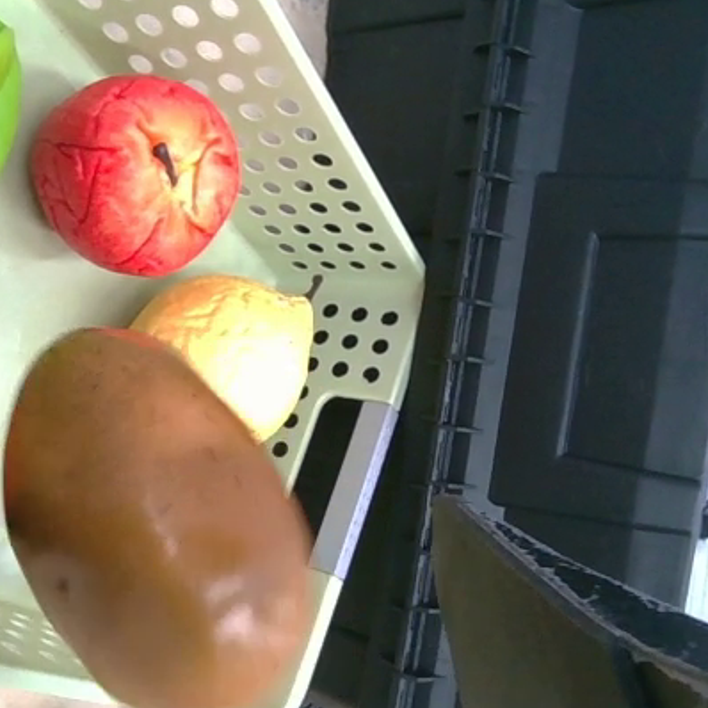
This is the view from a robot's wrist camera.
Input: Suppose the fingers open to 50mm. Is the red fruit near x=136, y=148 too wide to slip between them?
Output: yes
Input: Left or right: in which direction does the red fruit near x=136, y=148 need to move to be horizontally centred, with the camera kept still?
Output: right
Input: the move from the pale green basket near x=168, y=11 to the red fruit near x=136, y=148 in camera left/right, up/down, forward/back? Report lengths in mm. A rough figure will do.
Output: 8 to the left, then 50 down, then 17 back
